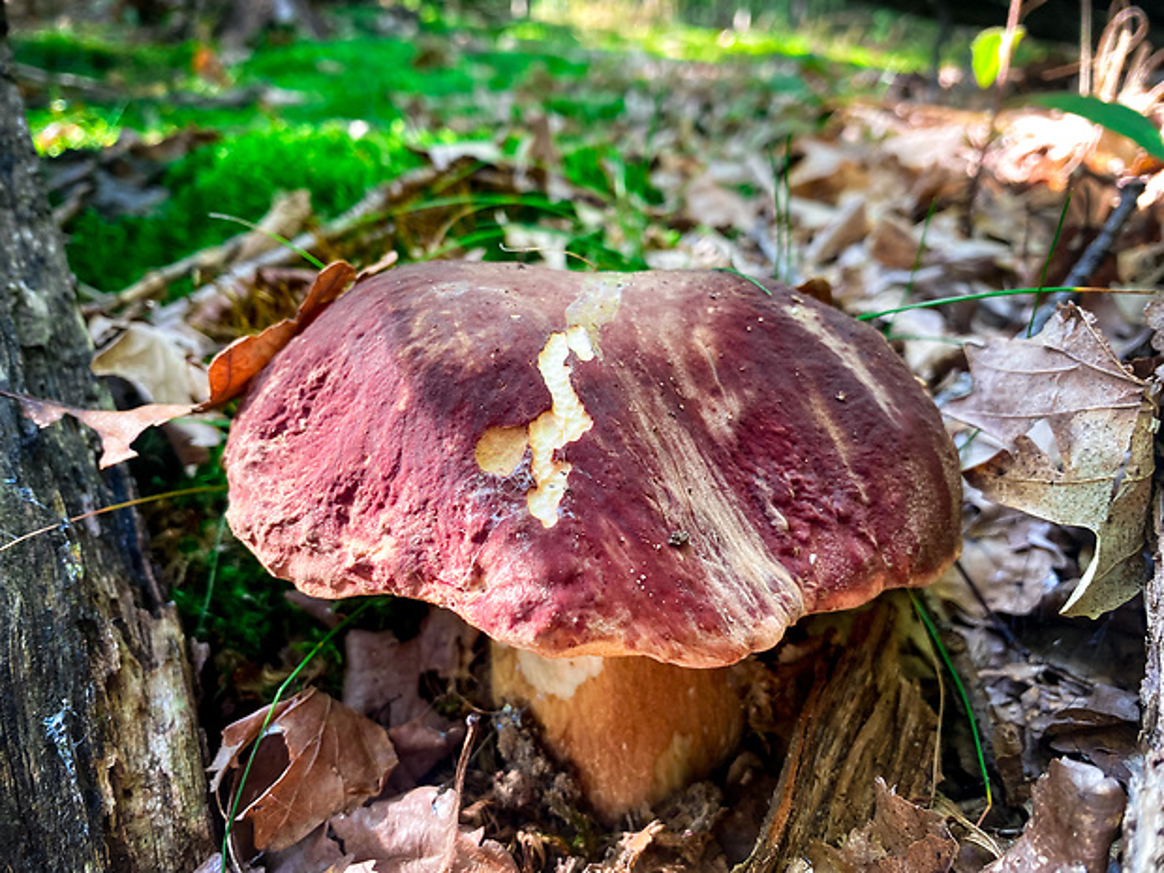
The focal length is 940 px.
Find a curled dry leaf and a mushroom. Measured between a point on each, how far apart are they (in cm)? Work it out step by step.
Curled dry leaf: at (1078, 453), depth ≈ 19.0 cm
Mushroom: at (597, 489), depth ≈ 16.3 cm
Gap across the image ≈ 9.8 cm
Depth gap = 19.0 - 16.3 = 2.7 cm
Distance = sqrt(gap across the image^2 + depth gap^2) = sqrt(9.8^2 + 2.7^2) = 10.2 cm
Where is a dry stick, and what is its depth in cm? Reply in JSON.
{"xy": [1091, 254], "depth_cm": 28.0}
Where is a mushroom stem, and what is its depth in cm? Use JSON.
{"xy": [624, 719], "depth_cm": 20.1}
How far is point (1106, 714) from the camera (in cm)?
19.7
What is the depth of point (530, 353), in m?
0.17
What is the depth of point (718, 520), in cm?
17.1
